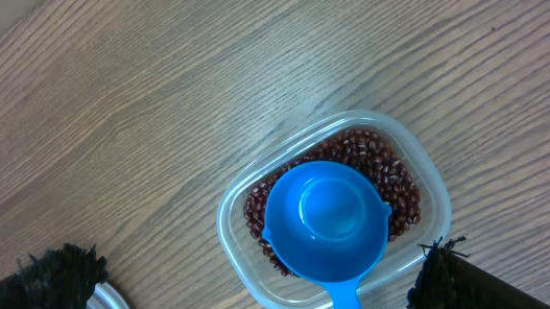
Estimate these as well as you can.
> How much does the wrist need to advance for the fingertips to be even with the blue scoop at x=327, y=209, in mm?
Still 153 mm.
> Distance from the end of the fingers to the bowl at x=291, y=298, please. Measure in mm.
185 mm away.
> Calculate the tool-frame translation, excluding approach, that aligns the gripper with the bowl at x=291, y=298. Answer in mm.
You'd move 23 mm right and 145 mm down.
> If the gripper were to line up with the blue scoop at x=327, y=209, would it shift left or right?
I'd say right.
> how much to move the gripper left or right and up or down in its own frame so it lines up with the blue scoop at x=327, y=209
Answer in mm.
Move 53 mm right and 92 mm down.
